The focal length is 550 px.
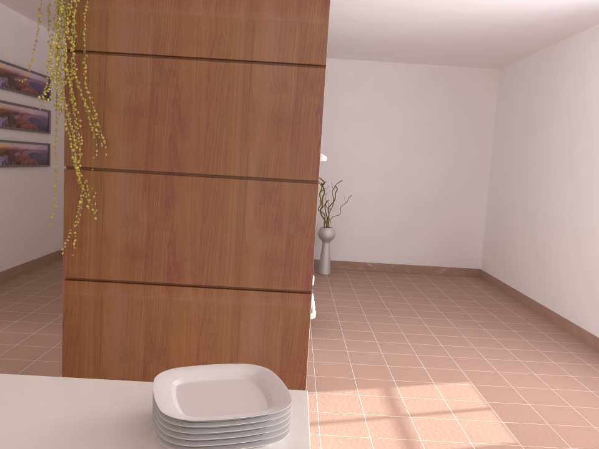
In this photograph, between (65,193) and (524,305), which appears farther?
(524,305)

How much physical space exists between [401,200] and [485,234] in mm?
1095

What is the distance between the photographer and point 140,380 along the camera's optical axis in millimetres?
2038

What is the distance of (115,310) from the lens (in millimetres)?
2008

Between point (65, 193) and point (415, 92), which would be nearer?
point (65, 193)

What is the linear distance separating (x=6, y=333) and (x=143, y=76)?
104 inches

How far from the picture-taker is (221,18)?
189cm

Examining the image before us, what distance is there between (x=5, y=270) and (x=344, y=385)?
365cm

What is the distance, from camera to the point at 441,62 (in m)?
6.36

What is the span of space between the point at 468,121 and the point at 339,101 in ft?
5.11

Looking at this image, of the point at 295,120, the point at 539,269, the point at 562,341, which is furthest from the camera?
the point at 539,269

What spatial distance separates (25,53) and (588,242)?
5.32 metres

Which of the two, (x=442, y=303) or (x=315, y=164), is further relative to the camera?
(x=442, y=303)

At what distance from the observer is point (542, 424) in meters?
2.84

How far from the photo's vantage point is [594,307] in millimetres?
4210

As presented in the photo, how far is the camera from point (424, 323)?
15.0ft

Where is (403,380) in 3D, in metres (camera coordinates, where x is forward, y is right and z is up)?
(3.33, 0.62, -0.94)

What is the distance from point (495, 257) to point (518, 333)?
6.46ft

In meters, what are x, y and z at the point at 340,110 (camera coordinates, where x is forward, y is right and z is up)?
(6.57, 0.49, 1.35)

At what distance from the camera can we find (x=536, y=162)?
540 centimetres

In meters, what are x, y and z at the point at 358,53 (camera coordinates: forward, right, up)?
(6.14, 0.65, 1.89)

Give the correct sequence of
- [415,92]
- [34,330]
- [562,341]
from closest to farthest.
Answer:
[34,330] → [562,341] → [415,92]

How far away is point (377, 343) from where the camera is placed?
13.1 feet
